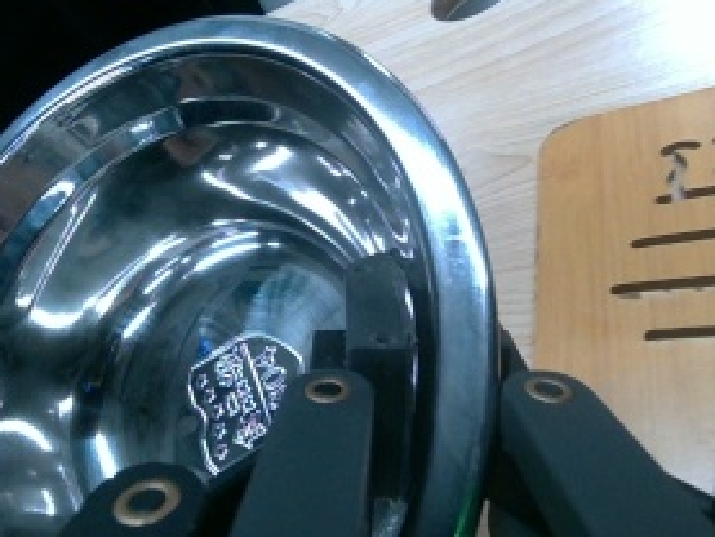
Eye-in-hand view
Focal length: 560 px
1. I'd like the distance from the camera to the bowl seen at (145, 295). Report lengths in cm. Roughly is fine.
About 17 centimetres
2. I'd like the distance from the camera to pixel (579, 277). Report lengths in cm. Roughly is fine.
About 17 centimetres
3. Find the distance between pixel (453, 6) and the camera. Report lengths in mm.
About 294 millimetres
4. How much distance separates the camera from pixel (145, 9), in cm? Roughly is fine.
About 123 centimetres
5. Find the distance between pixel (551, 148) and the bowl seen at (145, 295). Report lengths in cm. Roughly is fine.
About 15 centimetres
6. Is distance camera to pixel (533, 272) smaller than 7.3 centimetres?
No
